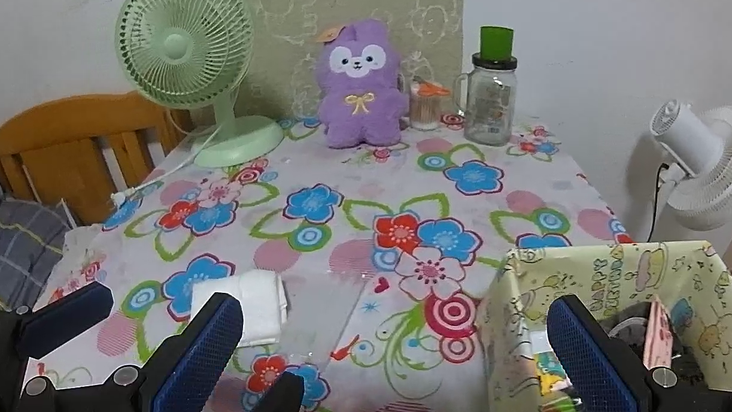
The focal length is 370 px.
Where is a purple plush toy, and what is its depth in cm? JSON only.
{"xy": [361, 85], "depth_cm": 56.0}
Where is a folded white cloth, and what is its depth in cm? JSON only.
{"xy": [254, 309], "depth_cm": 29.0}
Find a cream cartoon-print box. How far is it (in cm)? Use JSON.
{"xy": [517, 381], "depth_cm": 16.9}
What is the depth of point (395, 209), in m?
0.450
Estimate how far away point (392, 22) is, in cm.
61.9
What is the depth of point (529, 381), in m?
0.157
